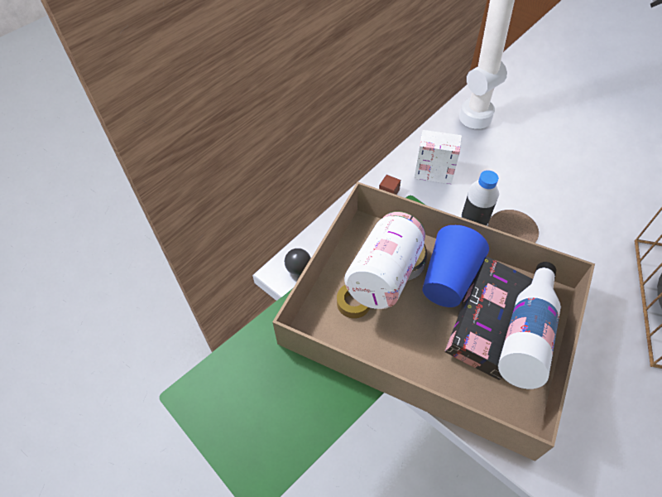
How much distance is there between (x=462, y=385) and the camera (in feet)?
2.489

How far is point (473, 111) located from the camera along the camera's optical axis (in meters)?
1.058

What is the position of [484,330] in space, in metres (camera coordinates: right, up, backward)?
(0.225, -0.120, -0.755)

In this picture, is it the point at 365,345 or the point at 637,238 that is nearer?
the point at 365,345

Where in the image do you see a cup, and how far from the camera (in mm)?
(453, 264), 787 mm

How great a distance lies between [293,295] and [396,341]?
0.580ft

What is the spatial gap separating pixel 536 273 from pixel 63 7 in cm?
78.4

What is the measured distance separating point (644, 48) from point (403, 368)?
1025mm

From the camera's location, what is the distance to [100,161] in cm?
228.8

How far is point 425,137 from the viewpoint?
0.941m

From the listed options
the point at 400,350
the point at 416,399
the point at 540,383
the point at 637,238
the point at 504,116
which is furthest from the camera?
the point at 504,116

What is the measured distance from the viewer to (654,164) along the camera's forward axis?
1015 mm

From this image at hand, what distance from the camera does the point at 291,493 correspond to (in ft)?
4.939

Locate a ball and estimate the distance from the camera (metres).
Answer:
(296, 261), 0.840 metres

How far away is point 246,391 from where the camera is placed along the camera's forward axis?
0.760 m

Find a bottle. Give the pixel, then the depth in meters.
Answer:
(482, 199), 0.853 meters

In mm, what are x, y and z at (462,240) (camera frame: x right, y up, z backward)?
(206, 12, -806)

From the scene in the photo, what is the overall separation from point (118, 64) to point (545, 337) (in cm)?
75.4

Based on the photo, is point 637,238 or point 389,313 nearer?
point 389,313

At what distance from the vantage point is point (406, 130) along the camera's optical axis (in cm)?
183.9
